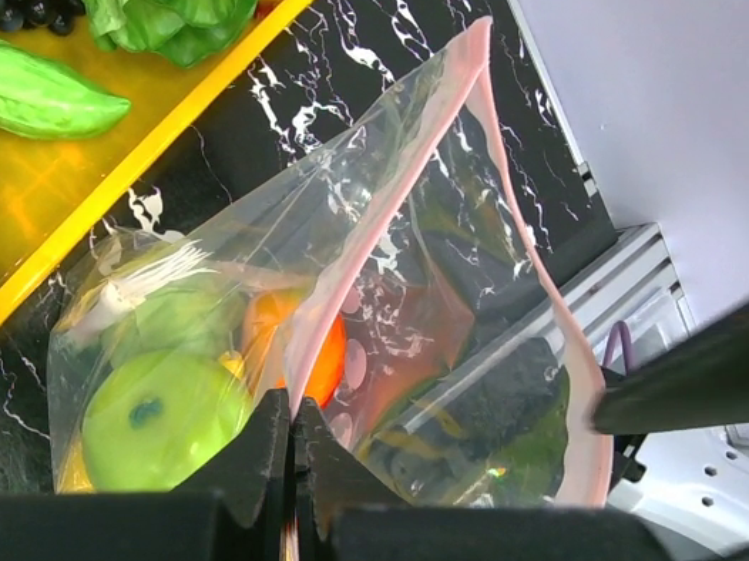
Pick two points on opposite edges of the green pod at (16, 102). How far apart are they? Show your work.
Physical span ~ 4.3 cm
Opposite edges: (6, 128), (34, 56)
Span in pixels = sqrt((34 - 6)**2 + (128 - 56)**2) = 77 px
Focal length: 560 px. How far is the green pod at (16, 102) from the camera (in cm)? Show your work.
Depth = focal length * physical span / span in pixels = 560 * 4.3 / 77 = 31.3 cm
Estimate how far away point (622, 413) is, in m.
0.128
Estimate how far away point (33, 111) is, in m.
0.307
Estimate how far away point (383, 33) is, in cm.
45.6
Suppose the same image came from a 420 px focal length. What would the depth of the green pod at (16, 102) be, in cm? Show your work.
Depth = focal length * physical span / span in pixels = 420 * 4.3 / 77 = 23.5 cm
